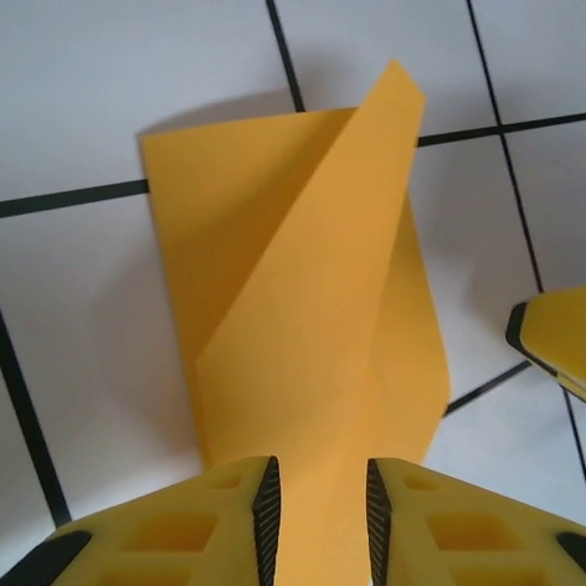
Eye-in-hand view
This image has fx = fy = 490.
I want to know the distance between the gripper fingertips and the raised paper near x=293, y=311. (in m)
I estimate 0.049 m.

